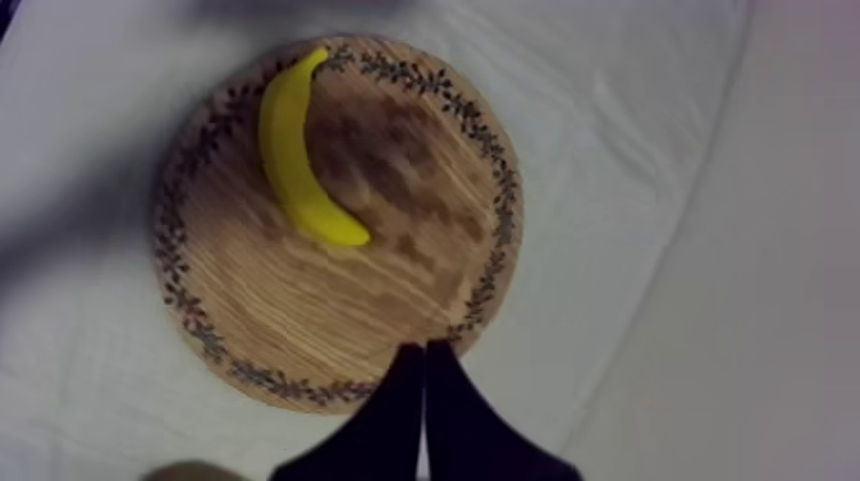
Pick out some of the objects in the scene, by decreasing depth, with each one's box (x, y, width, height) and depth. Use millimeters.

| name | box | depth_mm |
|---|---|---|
| round wooden board | [154, 37, 368, 376] | 373 |
| yellow banana | [259, 47, 111, 199] | 298 |

